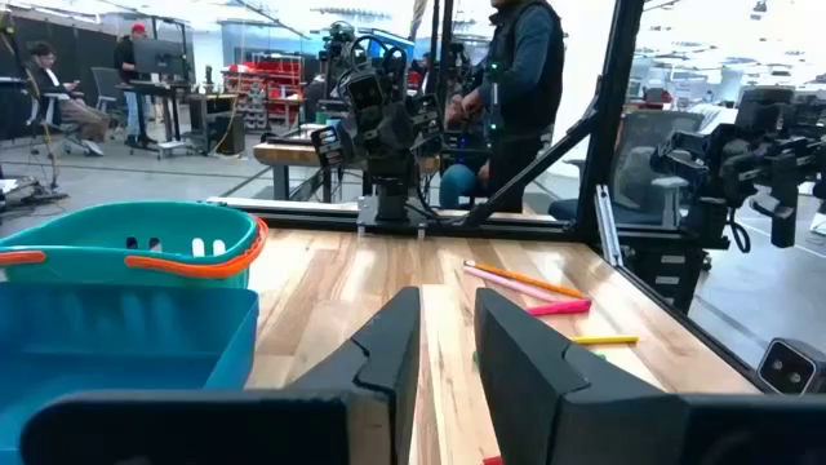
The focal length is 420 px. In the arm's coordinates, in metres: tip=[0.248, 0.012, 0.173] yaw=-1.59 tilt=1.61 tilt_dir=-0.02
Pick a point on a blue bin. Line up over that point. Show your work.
Blue bin: pixel (93, 337)
Going straight down, the gripper lands: below the image
Gap right in the image: about -0.300 m
Gap up in the image: about 0.236 m
Image right, in the arm's axes = (cos(yaw), sin(yaw)) = (cos(-1.59), sin(-1.59)) = (-0.019, -1.000)
Image up, in the arm's axes = (-sin(yaw), cos(yaw)) = (1.000, -0.019)
Move = gap right * image right + gap up * image up = -0.300 * (-0.019, -1.000) + 0.236 * (1.000, -0.019) = (0.242, 0.296) m
New position = tip + move = (0.248, 0.012) + (0.242, 0.296) = (0.490, 0.308) m
Length of the move = sqrt(0.242^2 + 0.296^2) = 0.382 m
Lined up before moving (within 0.02 m)? 0.382 >= 0.02, so no
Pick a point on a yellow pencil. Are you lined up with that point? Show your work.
Yellow pencil: pixel (612, 340)
Going straight down, the gripper lands: below the image
Gap right in the image: about 0.221 m
Gap up in the image: about 0.314 m
Image right, in the arm's axes = (cos(yaw), sin(yaw)) = (cos(-1.59), sin(-1.59)) = (-0.019, -1.000)
Image up, in the arm's axes = (-sin(yaw), cos(yaw)) = (1.000, -0.019)
Move = gap right * image right + gap up * image up = 0.221 * (-0.019, -1.000) + 0.314 * (1.000, -0.019) = (0.310, -0.227) m
New position = tip + move = (0.248, 0.012) + (0.310, -0.227) = (0.558, -0.215) m
Length of the move = sqrt(0.310^2 + (-0.227)^2) = 0.384 m
Lined up (within 0.02 m)? 0.384 >= 0.02, so no
